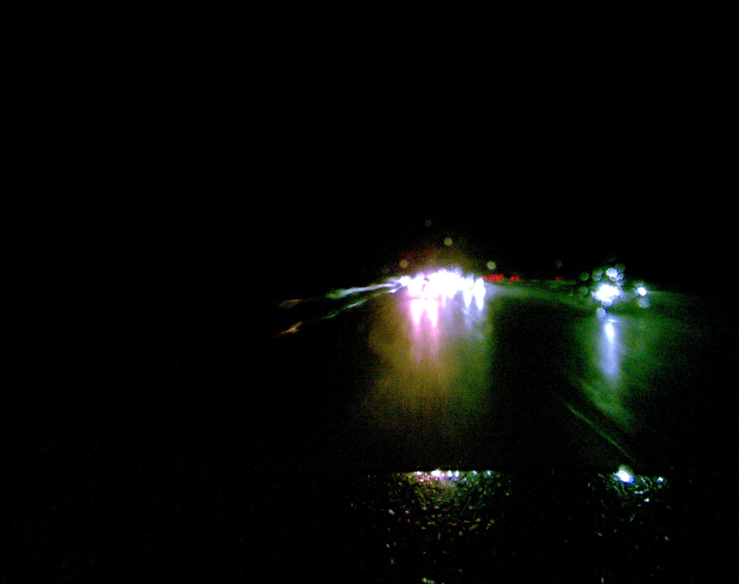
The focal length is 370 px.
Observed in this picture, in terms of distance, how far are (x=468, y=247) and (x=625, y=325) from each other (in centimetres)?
983

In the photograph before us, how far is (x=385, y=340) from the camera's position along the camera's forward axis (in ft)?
32.6

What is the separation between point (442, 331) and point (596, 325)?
467cm

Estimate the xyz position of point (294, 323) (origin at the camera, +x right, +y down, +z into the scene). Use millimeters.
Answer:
(-2720, 1126, 14373)

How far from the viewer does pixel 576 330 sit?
9830 millimetres

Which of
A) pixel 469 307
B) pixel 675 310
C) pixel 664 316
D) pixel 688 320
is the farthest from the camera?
pixel 469 307

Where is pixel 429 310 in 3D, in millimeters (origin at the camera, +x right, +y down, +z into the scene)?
(2806, 887, 17443)

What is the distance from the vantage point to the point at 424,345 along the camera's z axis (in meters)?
9.03

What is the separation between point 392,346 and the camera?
9.01 m

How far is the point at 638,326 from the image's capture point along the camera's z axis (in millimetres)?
9852

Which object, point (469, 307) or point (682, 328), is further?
point (469, 307)

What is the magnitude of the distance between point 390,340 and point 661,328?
7622mm

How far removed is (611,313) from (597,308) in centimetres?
201

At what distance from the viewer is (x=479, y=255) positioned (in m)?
3.34

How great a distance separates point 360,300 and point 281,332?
14.7 meters

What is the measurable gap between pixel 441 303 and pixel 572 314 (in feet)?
28.9

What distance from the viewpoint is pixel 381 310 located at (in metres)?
19.0

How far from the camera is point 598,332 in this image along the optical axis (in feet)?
30.8

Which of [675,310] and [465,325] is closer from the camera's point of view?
[465,325]

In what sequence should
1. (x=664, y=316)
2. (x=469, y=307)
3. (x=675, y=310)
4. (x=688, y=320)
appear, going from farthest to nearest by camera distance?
(x=469, y=307), (x=675, y=310), (x=664, y=316), (x=688, y=320)

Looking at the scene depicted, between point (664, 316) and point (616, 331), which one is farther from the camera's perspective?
point (664, 316)

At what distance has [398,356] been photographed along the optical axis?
8.00m

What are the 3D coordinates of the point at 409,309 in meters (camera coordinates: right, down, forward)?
(2.02, 0.89, 18.71)
